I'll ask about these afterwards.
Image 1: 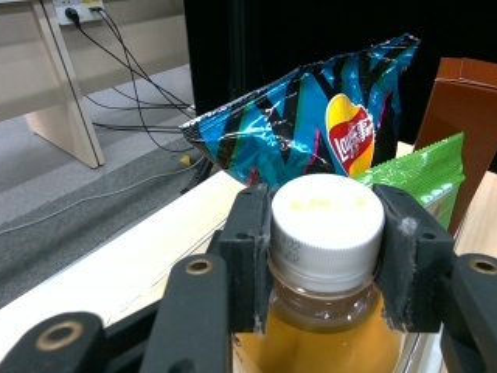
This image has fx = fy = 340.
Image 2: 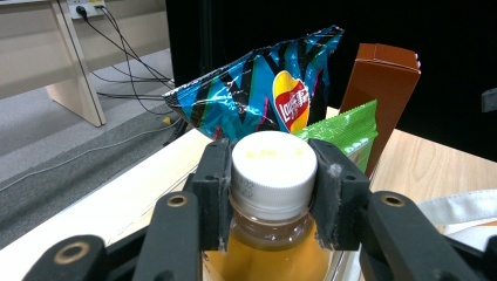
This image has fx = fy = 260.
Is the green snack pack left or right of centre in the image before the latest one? Right.
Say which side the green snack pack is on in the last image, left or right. Right.
